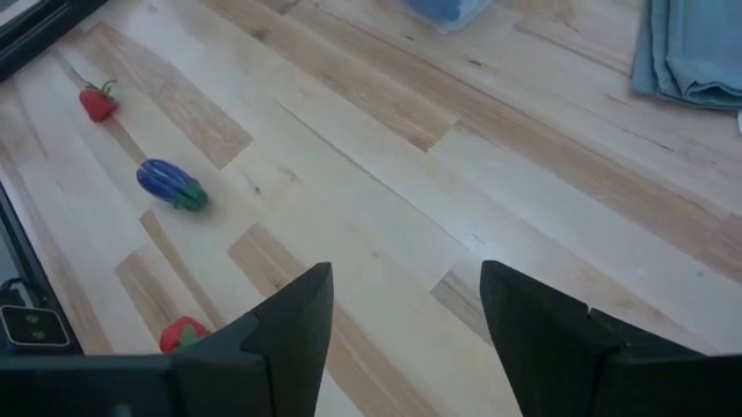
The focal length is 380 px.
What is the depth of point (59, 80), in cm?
49.3
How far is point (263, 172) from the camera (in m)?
0.35
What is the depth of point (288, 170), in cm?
34.7
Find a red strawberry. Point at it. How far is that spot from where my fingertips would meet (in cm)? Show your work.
Where the fingertips would meet: at (409, 275), depth ≈ 10.9 cm
Red strawberry: at (99, 103), depth ≈ 42.1 cm
Forward = object depth - fingertip depth = 42.1 - 10.9 = 31.2 cm
Right of the fingertips ≈ -31.9 cm
Down from the fingertips ≈ -14.0 cm
Distance = √(forward² + right² + down²) = √(31.2² + (-31.9)² + (-14.0)²) = 46.8 cm
